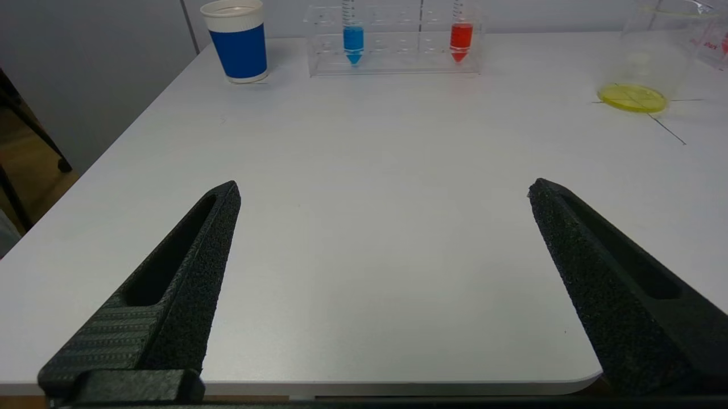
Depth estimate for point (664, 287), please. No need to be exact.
0.08 meters.

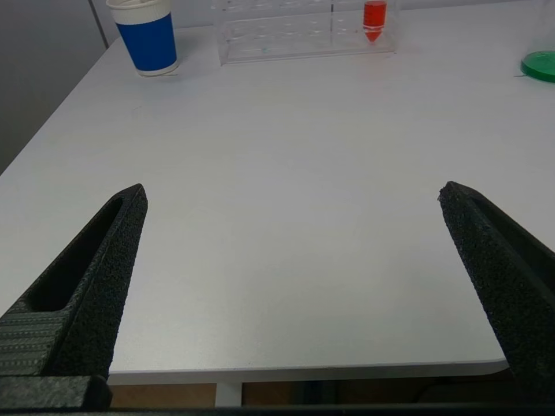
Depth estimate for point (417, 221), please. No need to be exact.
0.29 meters.

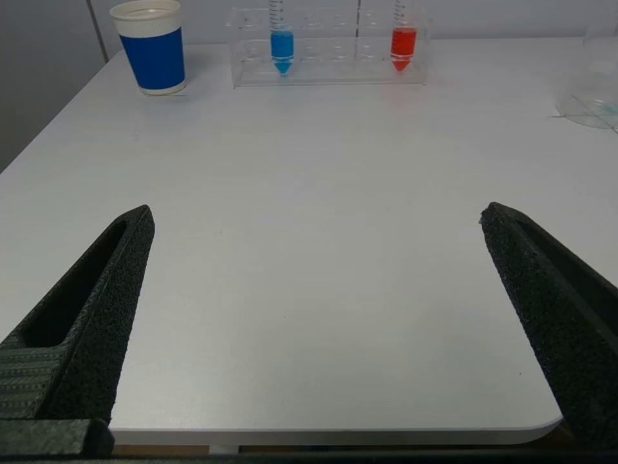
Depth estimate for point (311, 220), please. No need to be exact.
0.33 meters.

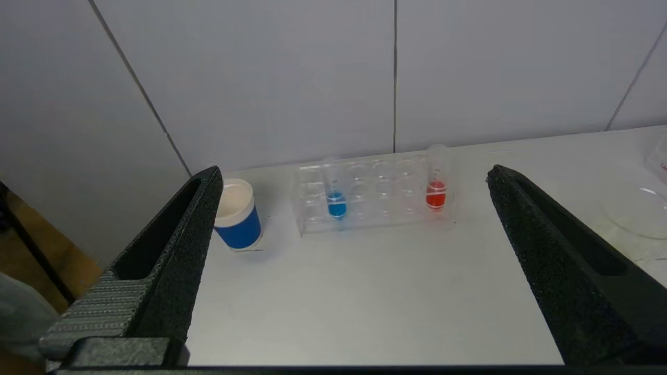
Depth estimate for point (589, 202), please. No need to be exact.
0.51 meters.

